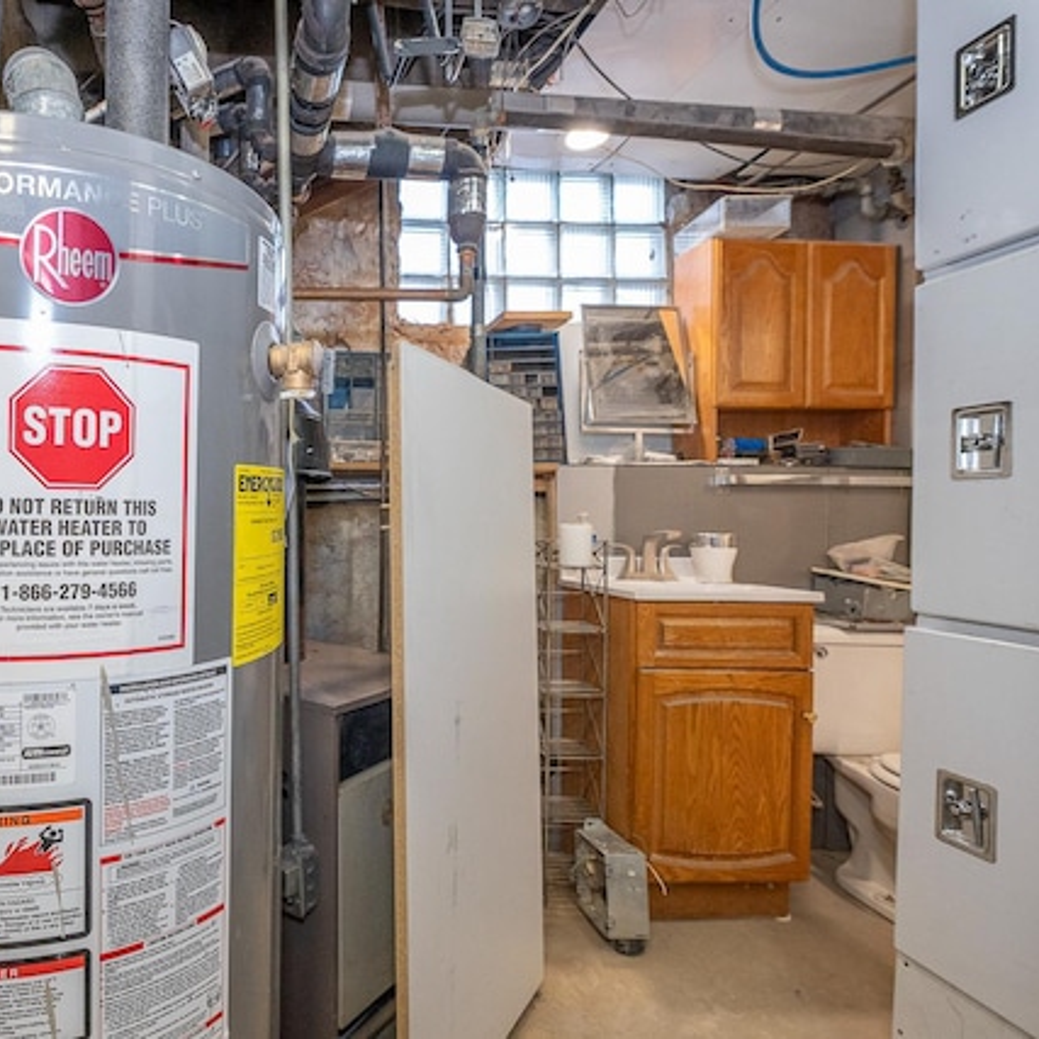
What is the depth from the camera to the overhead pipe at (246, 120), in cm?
152.3
